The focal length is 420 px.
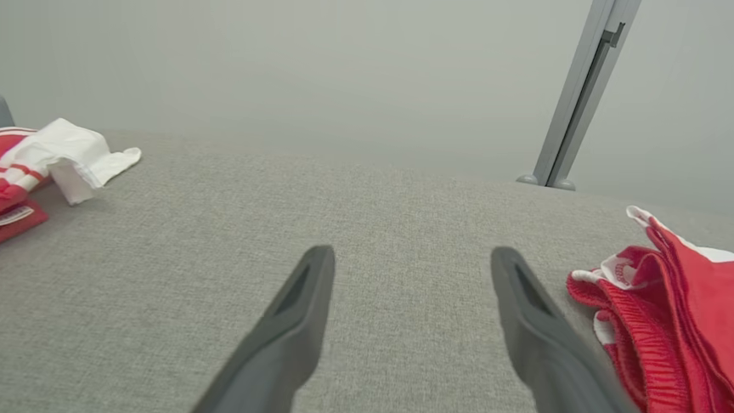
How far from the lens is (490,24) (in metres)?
0.594

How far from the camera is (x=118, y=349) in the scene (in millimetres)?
218

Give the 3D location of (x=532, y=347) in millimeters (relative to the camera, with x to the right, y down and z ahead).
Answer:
(30, 26, 71)

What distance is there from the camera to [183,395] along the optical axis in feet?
0.647

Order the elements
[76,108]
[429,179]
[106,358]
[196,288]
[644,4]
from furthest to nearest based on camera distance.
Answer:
[76,108] → [644,4] → [429,179] → [196,288] → [106,358]

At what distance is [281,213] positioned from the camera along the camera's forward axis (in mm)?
324

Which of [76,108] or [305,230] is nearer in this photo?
[305,230]

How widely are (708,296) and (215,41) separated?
2.333 ft

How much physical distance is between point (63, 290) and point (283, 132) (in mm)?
527

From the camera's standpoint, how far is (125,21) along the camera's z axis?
0.697 metres

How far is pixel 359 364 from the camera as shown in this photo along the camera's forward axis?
21.1 cm

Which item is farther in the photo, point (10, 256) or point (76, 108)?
point (76, 108)

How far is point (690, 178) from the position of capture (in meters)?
0.654

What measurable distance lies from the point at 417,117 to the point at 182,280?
50.6cm

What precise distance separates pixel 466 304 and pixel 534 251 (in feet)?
0.288

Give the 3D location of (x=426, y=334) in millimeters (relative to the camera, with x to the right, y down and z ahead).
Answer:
(33, 72, 228)

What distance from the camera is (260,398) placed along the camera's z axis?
67 millimetres

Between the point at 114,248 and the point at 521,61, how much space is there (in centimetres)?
56.6

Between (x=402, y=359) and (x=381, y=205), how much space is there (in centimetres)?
15.6

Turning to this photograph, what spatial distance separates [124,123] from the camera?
2.610 ft

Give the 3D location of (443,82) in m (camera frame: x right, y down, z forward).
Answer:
(0.119, -0.193, 0.649)

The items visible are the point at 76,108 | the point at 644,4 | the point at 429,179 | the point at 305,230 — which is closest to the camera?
the point at 305,230

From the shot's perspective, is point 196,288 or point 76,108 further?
point 76,108
